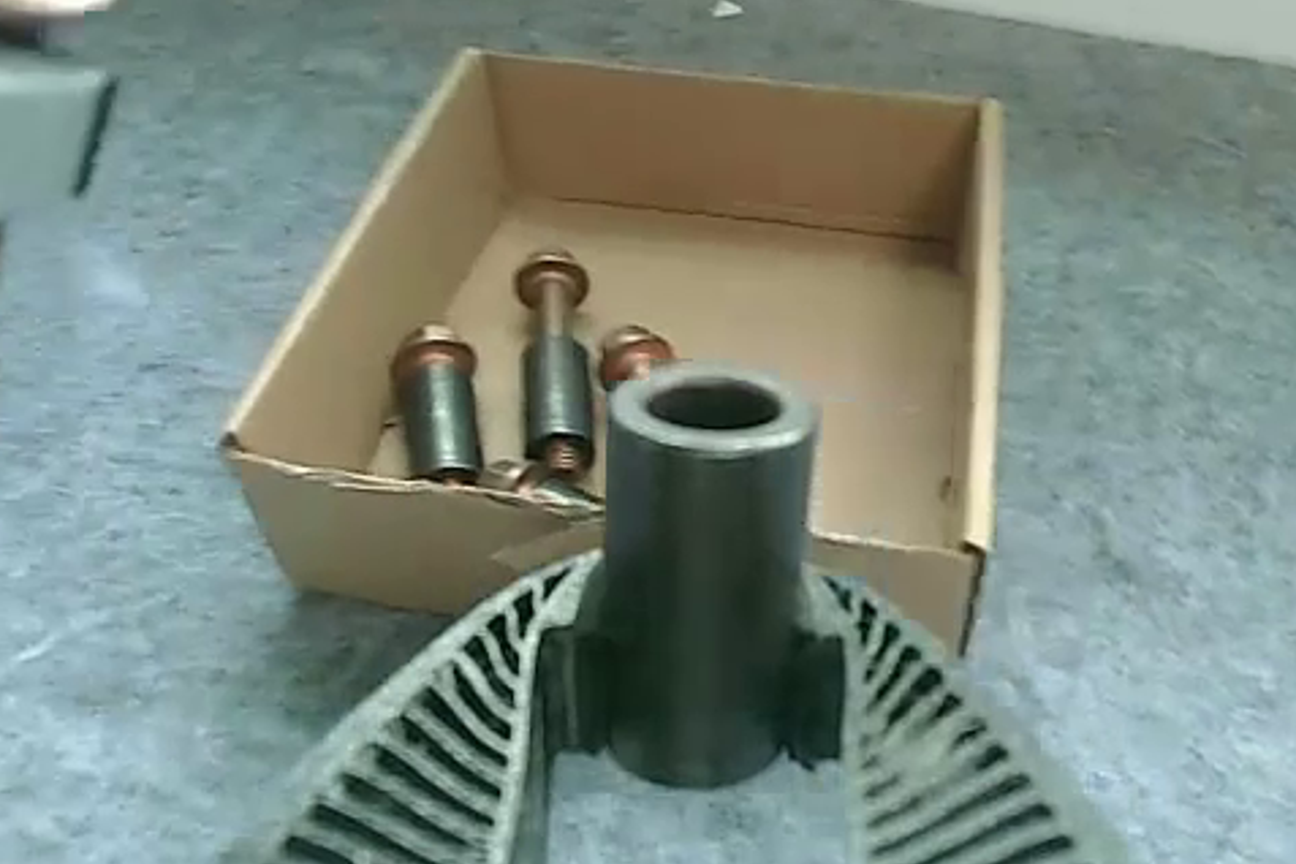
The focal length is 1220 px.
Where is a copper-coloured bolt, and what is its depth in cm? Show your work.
Pixel: (618, 351)
Opposite edges: (599, 367), (660, 336)
Size in pixels = sqrt((660 - 599)^2 + (367 - 336)^2) = 68 px
True size: about 1.7 cm
Depth = focal length * true size / size in pixels = 1220 * 1.7 / 68 = 30.5 cm
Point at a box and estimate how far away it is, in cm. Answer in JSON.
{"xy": [805, 235], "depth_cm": 36.5}
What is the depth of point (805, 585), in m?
0.117
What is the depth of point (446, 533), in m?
0.249
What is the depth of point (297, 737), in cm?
25.3
